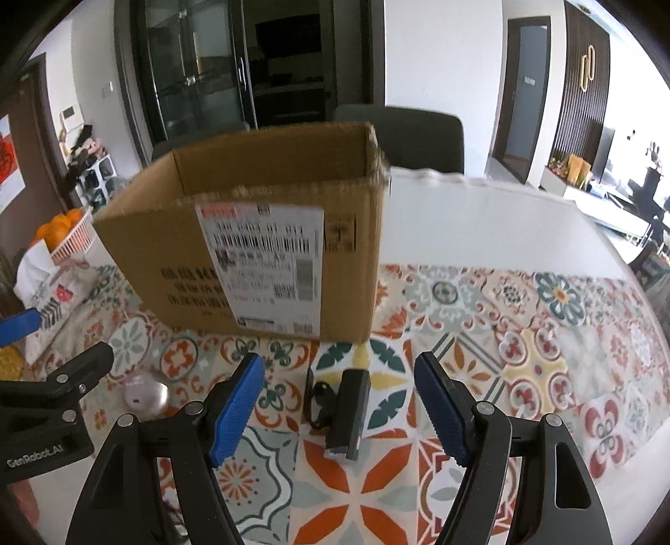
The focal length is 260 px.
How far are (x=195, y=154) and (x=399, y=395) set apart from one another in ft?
1.055

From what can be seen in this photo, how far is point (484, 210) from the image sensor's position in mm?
383

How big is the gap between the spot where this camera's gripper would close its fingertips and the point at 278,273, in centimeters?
6.9

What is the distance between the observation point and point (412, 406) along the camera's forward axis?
0.616ft

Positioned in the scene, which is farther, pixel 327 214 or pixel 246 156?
pixel 246 156

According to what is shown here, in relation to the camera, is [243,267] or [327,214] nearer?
[327,214]

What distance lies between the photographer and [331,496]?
14.2cm

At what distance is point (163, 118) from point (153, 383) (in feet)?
5.835

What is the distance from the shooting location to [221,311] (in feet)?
0.663

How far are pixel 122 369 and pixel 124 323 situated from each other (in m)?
0.073

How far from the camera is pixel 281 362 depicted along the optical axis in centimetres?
22.0

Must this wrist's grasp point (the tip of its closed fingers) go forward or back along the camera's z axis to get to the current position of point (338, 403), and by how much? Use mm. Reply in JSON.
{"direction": "forward", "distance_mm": 40}

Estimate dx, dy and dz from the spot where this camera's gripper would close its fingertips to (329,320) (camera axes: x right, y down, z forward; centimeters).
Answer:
(-0.8, -1.2, 7.0)

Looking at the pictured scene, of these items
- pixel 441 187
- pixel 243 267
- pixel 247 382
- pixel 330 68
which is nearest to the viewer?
pixel 247 382

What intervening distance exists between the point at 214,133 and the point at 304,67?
2.707 m

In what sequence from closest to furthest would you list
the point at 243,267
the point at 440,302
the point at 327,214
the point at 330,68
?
the point at 327,214 < the point at 243,267 < the point at 440,302 < the point at 330,68

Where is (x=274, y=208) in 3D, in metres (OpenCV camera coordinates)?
(-0.033, -0.041, 0.124)

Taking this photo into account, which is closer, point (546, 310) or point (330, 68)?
point (546, 310)

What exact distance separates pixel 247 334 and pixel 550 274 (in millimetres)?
395

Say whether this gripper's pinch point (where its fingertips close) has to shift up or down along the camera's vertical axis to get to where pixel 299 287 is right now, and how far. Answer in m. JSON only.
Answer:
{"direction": "up", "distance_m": 0.038}

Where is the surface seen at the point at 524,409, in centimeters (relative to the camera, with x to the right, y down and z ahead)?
(16.8, 10.9, 16.9)

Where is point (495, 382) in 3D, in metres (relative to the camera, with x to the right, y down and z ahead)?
(0.142, 0.085, 0.192)

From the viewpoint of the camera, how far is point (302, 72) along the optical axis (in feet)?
7.192

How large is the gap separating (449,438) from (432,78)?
1386 millimetres

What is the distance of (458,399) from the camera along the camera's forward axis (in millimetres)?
77

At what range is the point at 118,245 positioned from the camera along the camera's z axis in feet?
0.487

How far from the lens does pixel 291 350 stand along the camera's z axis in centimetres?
22.8
